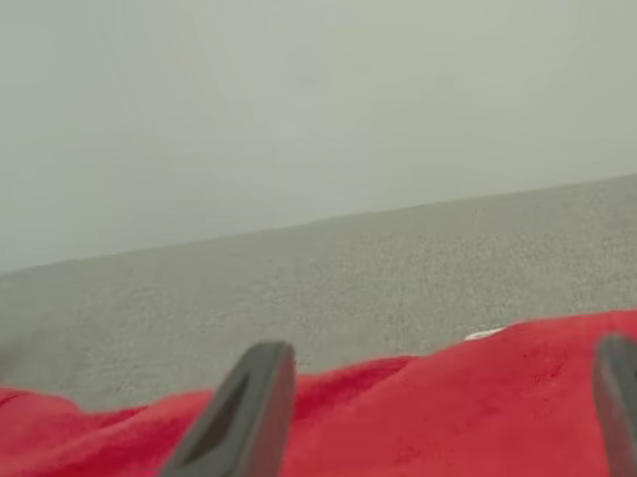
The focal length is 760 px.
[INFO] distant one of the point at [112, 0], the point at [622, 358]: point at [112, 0]
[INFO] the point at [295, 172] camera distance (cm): 63.6
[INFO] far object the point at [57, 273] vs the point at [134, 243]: point at [134, 243]
